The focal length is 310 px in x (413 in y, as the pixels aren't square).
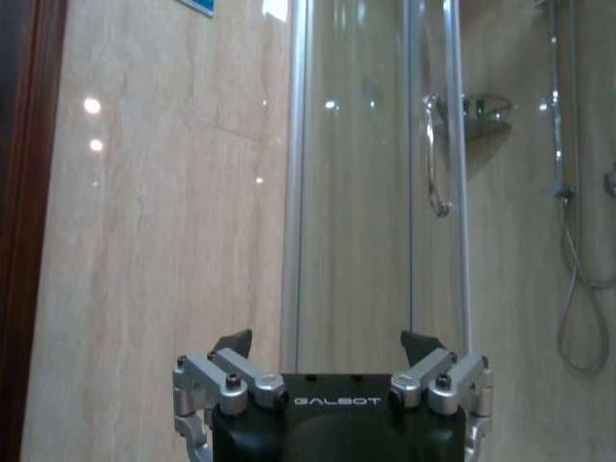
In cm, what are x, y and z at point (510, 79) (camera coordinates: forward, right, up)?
(124.9, 78.7, 46.6)

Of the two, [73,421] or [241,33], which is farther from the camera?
[241,33]

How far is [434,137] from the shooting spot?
53.5cm

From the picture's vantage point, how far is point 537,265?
1.122m

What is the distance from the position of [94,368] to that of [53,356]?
6.8cm

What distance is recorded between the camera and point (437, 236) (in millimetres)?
537

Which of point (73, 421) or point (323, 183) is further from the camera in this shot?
point (323, 183)

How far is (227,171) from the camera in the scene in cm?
78.6

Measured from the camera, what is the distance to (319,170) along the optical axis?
82.2cm

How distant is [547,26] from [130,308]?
1505 millimetres

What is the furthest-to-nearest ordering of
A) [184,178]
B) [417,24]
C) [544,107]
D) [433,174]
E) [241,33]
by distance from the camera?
1. [544,107]
2. [241,33]
3. [184,178]
4. [417,24]
5. [433,174]

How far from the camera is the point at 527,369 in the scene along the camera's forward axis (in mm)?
1110

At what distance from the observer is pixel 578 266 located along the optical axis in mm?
1024

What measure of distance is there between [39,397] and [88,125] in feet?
1.291

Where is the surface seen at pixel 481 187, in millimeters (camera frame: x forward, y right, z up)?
(1322, 710, 150)

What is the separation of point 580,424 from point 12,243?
1.506 metres

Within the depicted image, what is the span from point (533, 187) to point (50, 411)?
1479mm

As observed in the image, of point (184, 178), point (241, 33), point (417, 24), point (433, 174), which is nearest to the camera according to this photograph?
point (433, 174)

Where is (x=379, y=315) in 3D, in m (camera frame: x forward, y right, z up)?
(0.602, 0.127, -0.116)

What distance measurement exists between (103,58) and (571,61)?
141.7 centimetres

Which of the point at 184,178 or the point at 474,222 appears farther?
the point at 474,222

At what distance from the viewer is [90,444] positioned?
1.932 ft

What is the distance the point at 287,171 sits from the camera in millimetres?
880
